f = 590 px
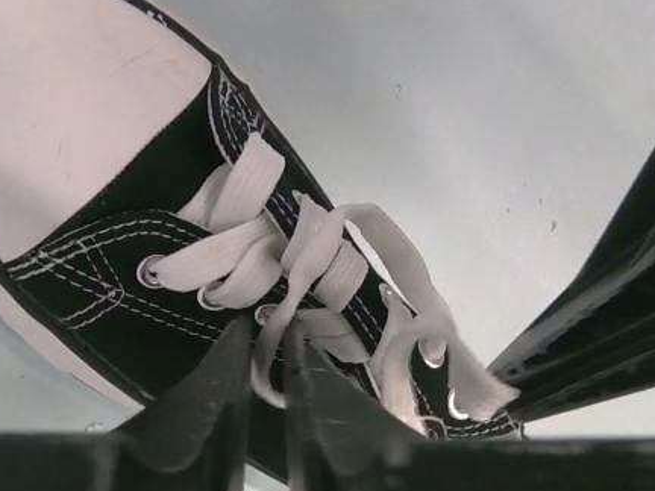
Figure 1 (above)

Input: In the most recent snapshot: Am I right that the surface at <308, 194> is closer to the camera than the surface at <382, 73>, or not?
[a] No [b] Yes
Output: b
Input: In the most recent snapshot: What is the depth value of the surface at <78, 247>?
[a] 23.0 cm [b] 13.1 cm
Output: b
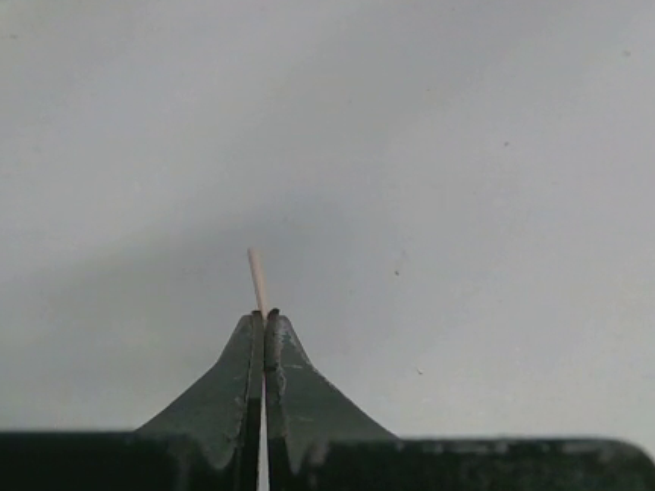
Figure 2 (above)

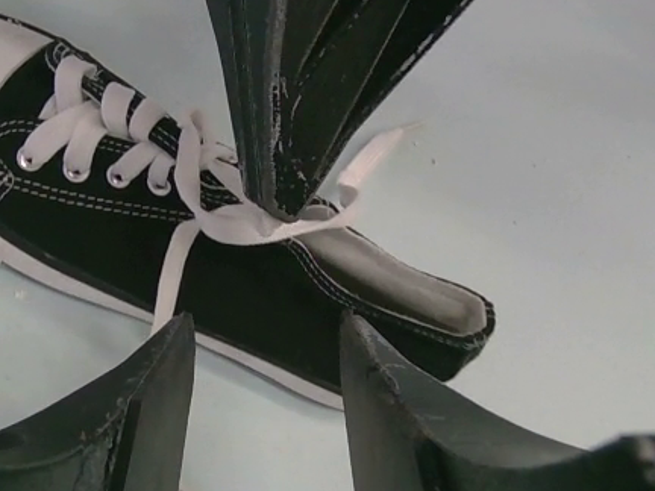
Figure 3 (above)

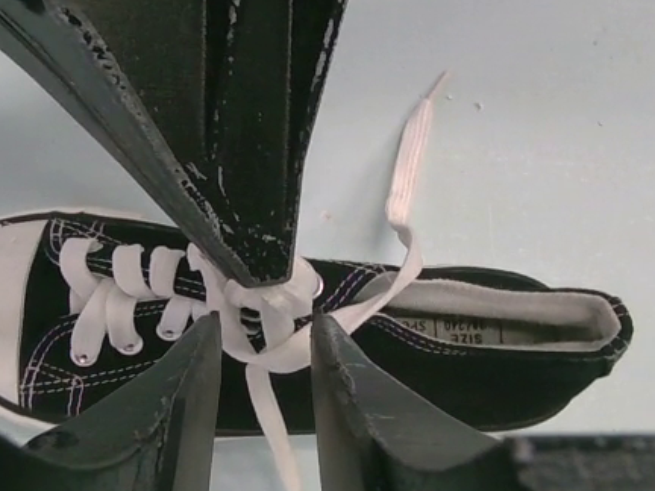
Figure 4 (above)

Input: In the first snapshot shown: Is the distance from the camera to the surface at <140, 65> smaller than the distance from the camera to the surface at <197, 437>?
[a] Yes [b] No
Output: b
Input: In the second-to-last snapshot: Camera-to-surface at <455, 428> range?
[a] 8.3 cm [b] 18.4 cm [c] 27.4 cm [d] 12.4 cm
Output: a
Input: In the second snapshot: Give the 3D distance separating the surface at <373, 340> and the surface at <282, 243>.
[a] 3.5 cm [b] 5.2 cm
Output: b
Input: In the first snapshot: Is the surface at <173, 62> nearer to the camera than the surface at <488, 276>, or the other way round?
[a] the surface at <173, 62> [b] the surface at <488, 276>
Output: a
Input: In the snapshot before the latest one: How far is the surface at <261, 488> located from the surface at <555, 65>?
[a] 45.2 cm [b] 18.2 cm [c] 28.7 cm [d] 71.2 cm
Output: c
